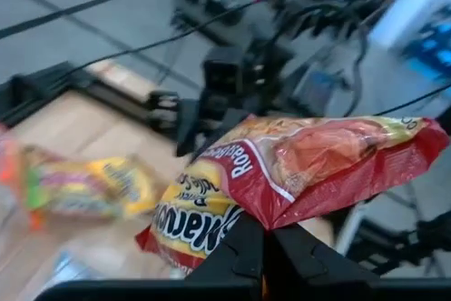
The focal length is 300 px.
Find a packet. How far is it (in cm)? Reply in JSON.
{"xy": [301, 167], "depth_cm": 9.9}
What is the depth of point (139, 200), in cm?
49.5
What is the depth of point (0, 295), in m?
0.374
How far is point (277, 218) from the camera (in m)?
0.089
